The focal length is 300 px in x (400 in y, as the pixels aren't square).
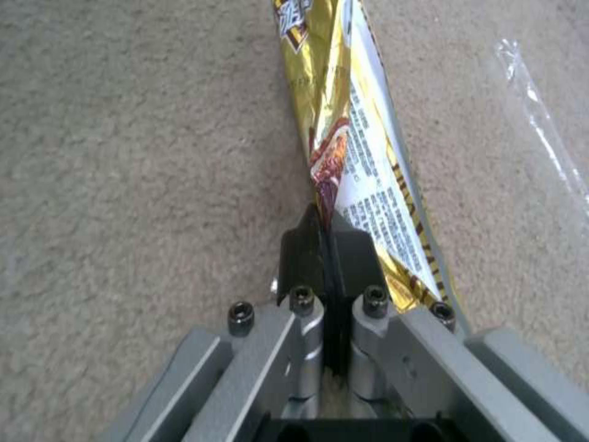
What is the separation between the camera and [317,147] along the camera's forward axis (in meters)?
0.125

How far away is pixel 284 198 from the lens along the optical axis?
0.138m

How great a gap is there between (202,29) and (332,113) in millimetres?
78

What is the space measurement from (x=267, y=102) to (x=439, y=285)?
102 mm

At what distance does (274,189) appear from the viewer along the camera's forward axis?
0.138 m

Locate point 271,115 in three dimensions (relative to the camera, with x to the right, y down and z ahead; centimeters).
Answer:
(-1.1, -4.0, 14.9)

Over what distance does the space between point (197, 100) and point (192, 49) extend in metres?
0.023

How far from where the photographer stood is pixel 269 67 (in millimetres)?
157

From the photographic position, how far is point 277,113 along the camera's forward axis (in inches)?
5.92

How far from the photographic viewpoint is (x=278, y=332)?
7.9 centimetres

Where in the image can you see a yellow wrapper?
[350,142]

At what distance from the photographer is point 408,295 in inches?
4.73

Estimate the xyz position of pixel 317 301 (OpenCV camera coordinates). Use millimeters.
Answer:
(7, 19, 96)

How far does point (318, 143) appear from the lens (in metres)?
0.125

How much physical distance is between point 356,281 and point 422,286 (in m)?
0.036
